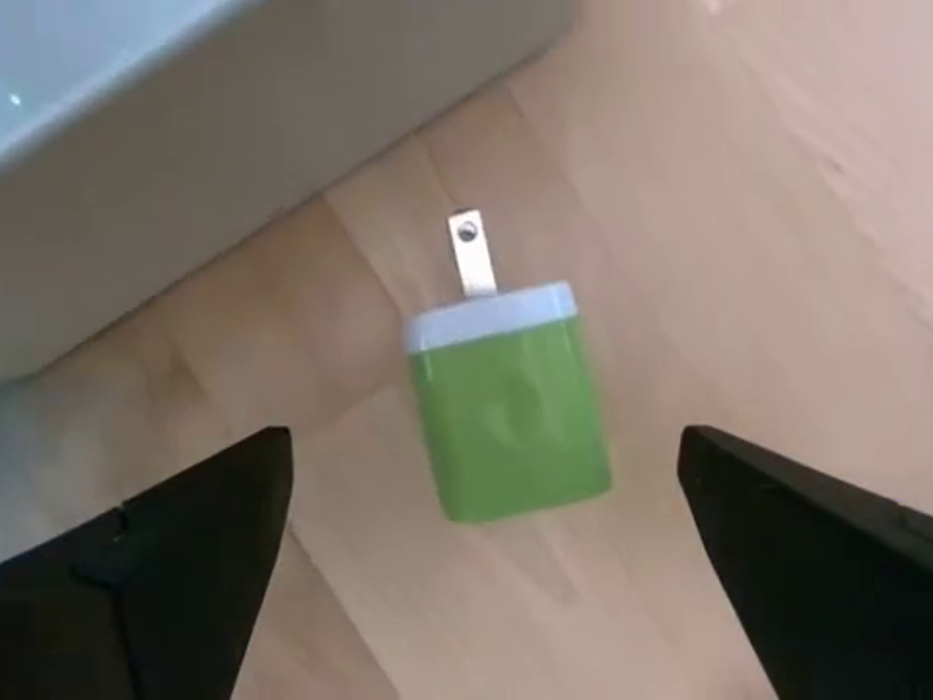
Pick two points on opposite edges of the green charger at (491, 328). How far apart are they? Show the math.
Real size ≈ 6.5 cm
Endpoints: (465, 210), (531, 510)
Size in pixels = sqrt((531 - 465)^2 + (510 - 210)^2) = 307 px
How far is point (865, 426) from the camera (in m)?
0.136
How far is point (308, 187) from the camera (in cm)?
12.9
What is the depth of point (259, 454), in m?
0.091
